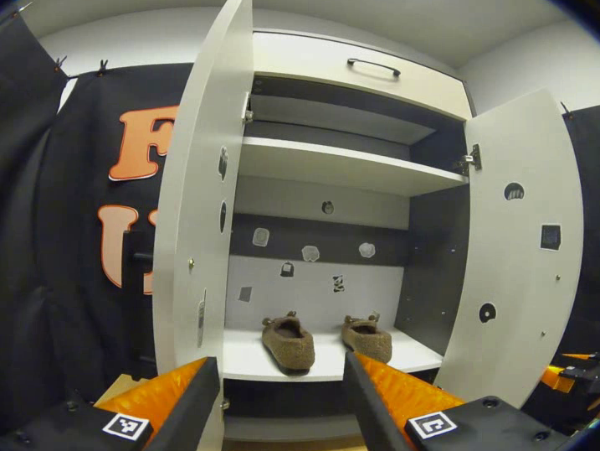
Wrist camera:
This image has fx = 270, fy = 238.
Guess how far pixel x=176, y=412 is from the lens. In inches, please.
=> 3.0
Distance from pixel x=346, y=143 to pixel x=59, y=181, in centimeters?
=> 99.7
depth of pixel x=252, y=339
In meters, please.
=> 0.636
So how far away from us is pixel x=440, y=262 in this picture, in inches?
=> 23.2
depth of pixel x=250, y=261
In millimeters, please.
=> 736
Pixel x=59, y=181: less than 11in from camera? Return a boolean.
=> False
